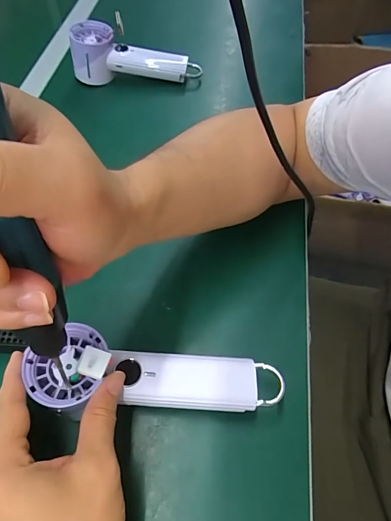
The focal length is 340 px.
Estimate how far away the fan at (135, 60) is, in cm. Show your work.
Edges: (73, 71), (201, 67)
Physical size ≈ 19.4 cm
Size in the image = √((201 - 73)² + (71 - 67)²) = 128 px
Depth = focal length × physical size / size in the image = 340 × 19.4 / 128 = 51.5 cm
